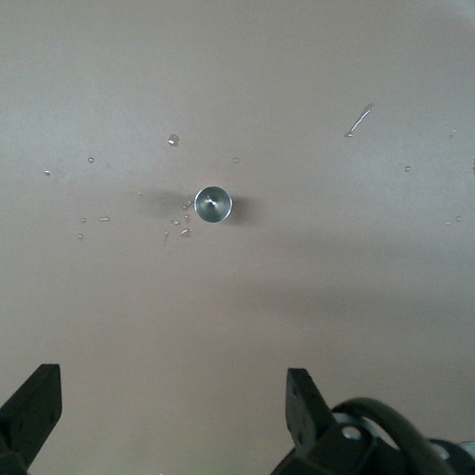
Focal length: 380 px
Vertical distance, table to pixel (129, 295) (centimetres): 0
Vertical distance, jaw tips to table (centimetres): 47
